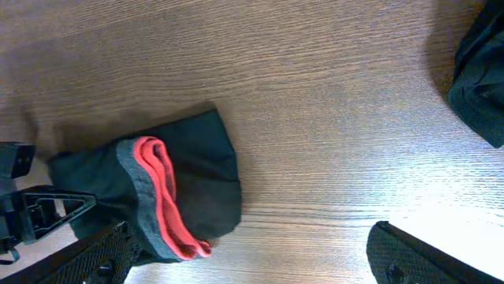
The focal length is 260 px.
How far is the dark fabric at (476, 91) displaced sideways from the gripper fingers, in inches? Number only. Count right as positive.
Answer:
+8.0
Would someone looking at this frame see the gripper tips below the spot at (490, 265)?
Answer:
no
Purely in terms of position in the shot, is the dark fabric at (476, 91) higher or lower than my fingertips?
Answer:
higher
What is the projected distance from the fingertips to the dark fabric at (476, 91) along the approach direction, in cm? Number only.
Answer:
15.6
